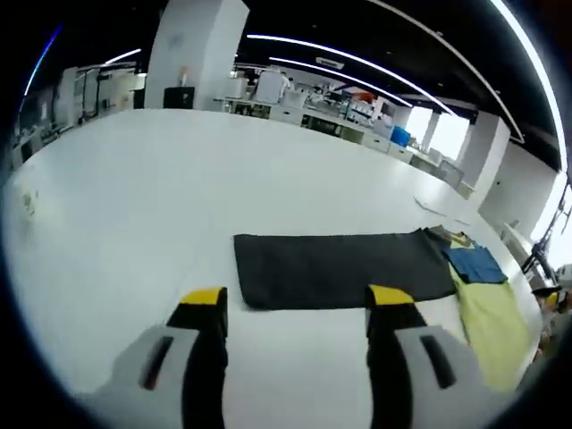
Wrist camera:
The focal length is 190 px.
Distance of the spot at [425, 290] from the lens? 7.4in
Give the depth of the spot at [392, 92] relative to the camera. 208.7in
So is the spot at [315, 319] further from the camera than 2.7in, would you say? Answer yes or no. yes
